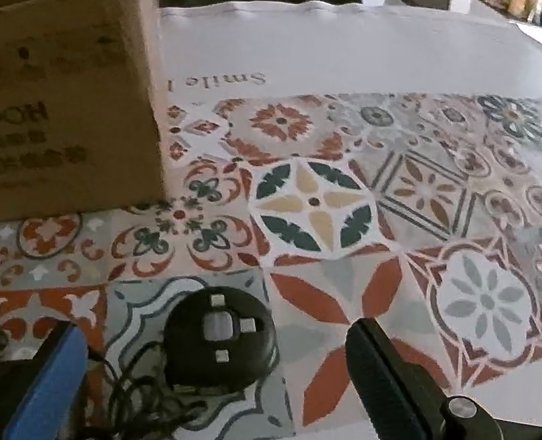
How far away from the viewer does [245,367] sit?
17.4 cm

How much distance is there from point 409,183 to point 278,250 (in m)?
0.122

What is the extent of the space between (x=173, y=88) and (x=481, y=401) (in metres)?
0.362

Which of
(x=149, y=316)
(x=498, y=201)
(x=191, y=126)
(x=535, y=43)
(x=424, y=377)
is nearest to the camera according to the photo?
(x=424, y=377)

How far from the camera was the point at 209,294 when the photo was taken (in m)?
0.196

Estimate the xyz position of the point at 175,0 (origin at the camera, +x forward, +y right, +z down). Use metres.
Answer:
(0.698, -0.173, -0.426)

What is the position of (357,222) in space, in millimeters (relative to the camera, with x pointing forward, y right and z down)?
(268, 57, 2)

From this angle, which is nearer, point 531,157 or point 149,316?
point 149,316

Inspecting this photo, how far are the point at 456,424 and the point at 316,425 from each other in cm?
12.3

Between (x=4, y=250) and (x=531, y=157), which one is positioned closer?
(x=4, y=250)

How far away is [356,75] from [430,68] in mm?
112

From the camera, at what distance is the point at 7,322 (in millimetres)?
196

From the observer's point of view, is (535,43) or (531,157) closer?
(531,157)

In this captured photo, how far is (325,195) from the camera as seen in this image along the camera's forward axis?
284 millimetres

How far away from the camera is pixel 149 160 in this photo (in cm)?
23.6

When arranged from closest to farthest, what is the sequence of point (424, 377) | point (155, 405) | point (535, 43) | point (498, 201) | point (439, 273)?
point (424, 377), point (155, 405), point (439, 273), point (498, 201), point (535, 43)

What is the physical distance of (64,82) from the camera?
7.20 inches

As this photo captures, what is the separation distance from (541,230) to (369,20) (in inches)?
16.13

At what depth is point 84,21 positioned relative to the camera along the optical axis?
6.37 inches

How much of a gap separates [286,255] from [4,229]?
0.636 ft

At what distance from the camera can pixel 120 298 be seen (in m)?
0.216

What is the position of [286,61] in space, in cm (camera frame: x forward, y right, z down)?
(42.6, 2.0, -17.3)

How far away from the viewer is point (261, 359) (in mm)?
178
